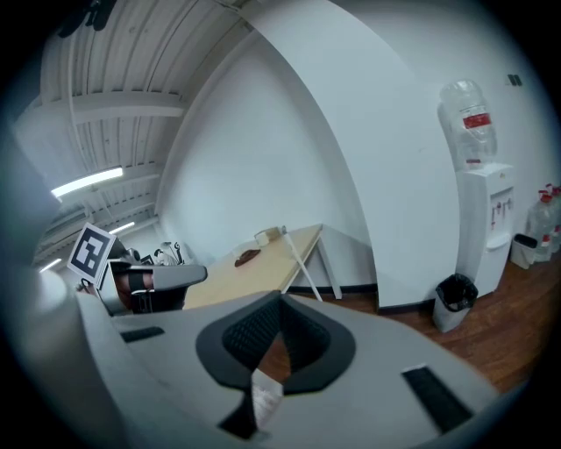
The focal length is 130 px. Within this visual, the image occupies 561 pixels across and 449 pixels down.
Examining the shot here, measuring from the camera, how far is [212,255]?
7.403ft

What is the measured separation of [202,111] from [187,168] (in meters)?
0.914

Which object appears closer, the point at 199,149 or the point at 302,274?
the point at 302,274

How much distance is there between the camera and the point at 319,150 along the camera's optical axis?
853 mm

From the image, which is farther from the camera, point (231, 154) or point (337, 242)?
point (231, 154)

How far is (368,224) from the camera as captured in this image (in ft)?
2.087

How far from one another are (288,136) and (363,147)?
0.601 m

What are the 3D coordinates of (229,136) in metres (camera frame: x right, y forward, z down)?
(-0.533, 1.186, -0.906)

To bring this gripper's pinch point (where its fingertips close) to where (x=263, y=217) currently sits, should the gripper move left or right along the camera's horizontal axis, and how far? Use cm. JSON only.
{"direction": "left", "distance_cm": 16.2}

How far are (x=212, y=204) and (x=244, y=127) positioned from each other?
109.5 centimetres

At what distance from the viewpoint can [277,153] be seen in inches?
39.86

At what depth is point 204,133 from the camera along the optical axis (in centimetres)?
134.8

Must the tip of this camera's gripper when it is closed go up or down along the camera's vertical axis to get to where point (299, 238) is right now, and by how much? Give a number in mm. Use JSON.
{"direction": "down", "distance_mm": 53}

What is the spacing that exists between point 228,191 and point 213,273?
920 mm

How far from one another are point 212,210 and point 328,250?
5.176ft

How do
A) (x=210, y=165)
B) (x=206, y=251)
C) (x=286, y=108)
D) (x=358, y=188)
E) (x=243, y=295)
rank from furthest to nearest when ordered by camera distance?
(x=206, y=251) > (x=210, y=165) > (x=286, y=108) > (x=358, y=188) > (x=243, y=295)

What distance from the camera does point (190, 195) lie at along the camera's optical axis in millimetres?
1974

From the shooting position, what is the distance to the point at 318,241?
3.338 feet

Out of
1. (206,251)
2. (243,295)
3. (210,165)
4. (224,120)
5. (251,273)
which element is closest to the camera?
(243,295)

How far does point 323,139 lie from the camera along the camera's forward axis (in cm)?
81.1

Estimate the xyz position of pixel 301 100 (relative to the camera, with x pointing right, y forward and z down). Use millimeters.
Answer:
(161, 765, -910)

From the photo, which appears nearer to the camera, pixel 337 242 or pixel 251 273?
pixel 251 273

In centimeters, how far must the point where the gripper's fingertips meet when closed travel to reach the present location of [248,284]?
55.1

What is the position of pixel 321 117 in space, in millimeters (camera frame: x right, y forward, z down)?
(287, 758, -742)

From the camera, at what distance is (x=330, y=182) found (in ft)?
2.943

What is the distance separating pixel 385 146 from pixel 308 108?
24.59 inches

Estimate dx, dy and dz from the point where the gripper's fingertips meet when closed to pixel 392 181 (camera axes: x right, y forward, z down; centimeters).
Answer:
(54.6, 40.2, -25.5)
